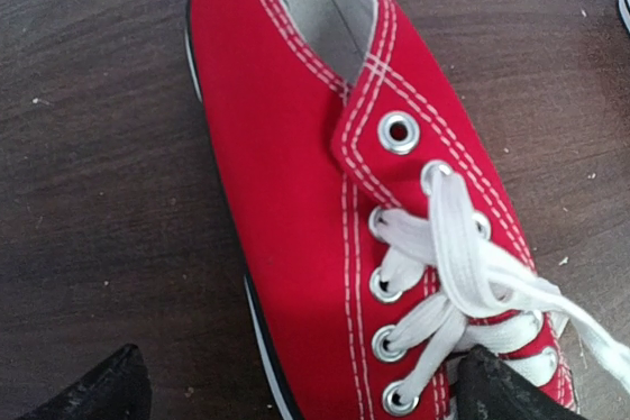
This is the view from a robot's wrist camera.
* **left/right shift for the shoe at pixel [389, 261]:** right by 1.9cm
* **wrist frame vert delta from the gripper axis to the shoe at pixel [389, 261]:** up by 3.6cm
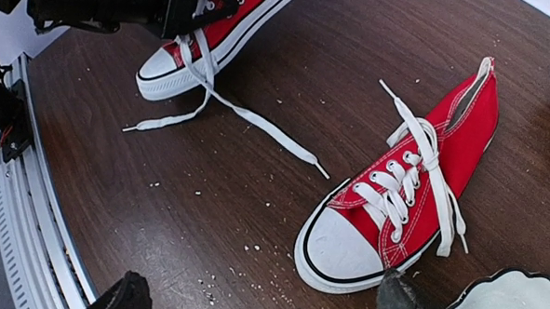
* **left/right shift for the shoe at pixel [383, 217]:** right by 9.4cm
